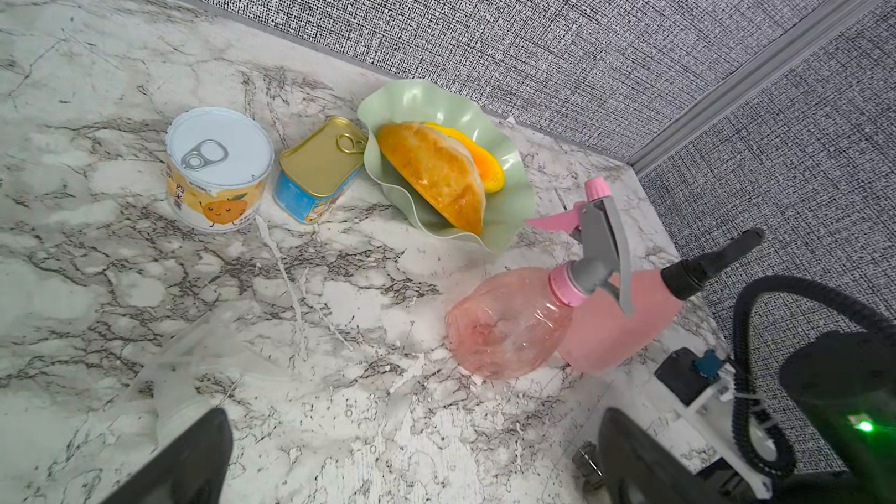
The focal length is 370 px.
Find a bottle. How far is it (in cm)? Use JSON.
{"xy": [508, 325], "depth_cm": 29.6}
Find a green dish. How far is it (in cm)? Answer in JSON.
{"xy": [409, 99], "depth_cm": 44.8}
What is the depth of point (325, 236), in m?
0.342
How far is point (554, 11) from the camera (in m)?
0.528
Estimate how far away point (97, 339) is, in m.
0.229
